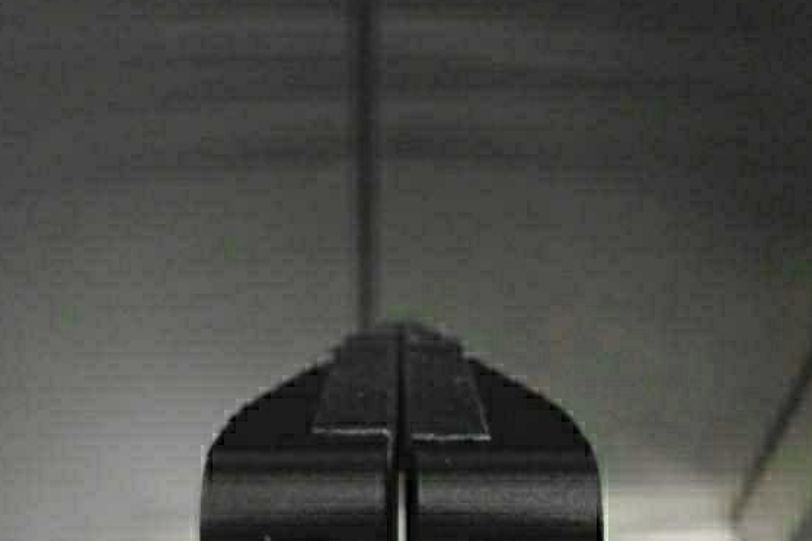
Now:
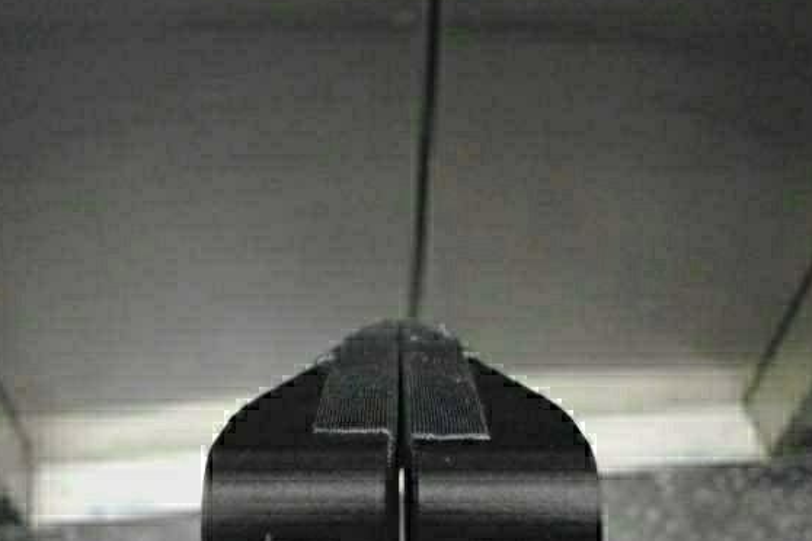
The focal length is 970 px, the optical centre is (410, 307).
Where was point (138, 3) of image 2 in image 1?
[37, 148]
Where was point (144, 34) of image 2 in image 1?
[47, 178]
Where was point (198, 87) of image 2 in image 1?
[113, 229]
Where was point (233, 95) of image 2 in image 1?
[153, 234]
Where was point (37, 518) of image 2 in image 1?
out of view
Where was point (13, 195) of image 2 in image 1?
out of view
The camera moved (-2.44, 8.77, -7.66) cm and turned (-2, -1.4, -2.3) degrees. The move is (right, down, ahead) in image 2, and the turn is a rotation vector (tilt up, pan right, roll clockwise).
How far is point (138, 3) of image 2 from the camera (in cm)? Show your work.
In image 1: (37, 148)
Lens distortion: small
With the camera's turn undone = (37, 148) rotated by (2, 1.4, 2.3) degrees = (69, 100)
Shift in y = 100 - 3 = 97 px
Pixels from centre = 100 - 307 = -207 px
Depth = (focal length · move down - pixels from centre · move ahead) / shift = (970 · 8.77 - (-207) · (-7.66)) / 97 = (8506.9 - 1585.62) / 97 = 6921.28 / 97 = 71.4 cm
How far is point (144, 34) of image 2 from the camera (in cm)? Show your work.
In image 1: (47, 178)
Lens distortion: small
With the camera's turn undone = (47, 178) rotated by (2, 1.4, 2.3) degrees = (78, 131)
Shift in y = 131 - 34 = 97 px
Pixels from centre = 131 - 307 = -176 px
Depth = (focal length · move down - pixels from centre · move ahead) / shift = (970 · 8.77 - (-176) · (-7.66)) / 97 = (8506.9 - 1348.16) / 97 = 7158.74 / 97 = 73.8 cm
